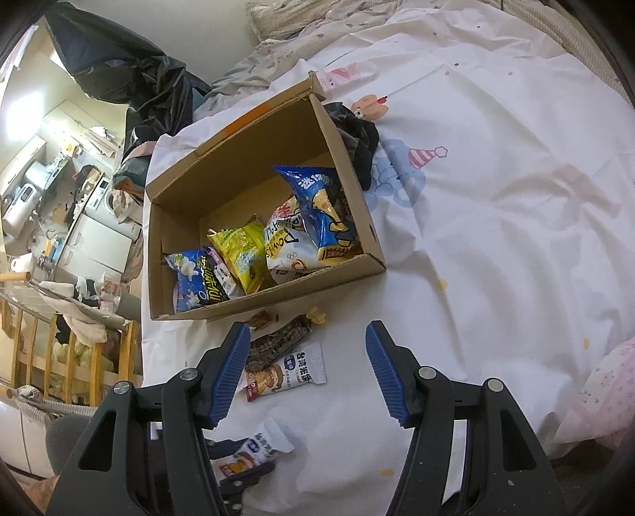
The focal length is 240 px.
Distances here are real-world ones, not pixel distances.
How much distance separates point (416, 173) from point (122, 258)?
114.55 inches

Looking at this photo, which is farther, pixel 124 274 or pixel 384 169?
pixel 124 274

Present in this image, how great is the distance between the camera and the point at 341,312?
241 mm

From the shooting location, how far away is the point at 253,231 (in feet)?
0.91

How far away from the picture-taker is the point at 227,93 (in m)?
0.81

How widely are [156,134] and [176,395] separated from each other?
0.87 meters

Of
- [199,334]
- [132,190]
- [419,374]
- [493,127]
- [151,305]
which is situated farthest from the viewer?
[132,190]

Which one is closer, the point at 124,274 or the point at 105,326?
the point at 105,326

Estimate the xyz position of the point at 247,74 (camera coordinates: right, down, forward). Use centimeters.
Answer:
(-31.3, -99.1, 96.5)

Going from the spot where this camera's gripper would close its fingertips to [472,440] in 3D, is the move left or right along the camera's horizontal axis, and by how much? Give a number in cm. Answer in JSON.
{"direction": "right", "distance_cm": 5.2}

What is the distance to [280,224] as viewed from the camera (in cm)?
24.3

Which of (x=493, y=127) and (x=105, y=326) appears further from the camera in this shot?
(x=105, y=326)

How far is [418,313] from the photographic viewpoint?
198mm

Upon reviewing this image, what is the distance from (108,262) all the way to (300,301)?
271.5 centimetres

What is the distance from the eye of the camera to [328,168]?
22.0 centimetres

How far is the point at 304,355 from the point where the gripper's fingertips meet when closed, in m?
0.12

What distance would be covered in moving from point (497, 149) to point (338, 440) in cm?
34.4

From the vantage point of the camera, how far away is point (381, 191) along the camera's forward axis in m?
0.28

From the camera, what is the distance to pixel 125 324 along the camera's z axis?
4.206 feet

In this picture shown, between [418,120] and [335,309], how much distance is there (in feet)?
0.92

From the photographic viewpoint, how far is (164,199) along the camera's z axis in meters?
0.32

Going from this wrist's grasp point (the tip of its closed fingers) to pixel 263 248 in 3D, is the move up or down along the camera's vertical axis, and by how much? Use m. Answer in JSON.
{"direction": "up", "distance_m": 0.053}

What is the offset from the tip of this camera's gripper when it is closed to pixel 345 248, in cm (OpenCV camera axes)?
(2.8, -4.9, 6.1)

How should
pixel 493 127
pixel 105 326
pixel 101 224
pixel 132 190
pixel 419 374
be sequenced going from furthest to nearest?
pixel 101 224 > pixel 105 326 > pixel 132 190 > pixel 493 127 > pixel 419 374

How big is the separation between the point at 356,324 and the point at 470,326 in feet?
0.35

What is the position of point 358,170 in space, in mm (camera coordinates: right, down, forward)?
(63, -115, 280)

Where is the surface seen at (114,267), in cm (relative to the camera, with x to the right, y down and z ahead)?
(-207.7, 3.4, 203.6)
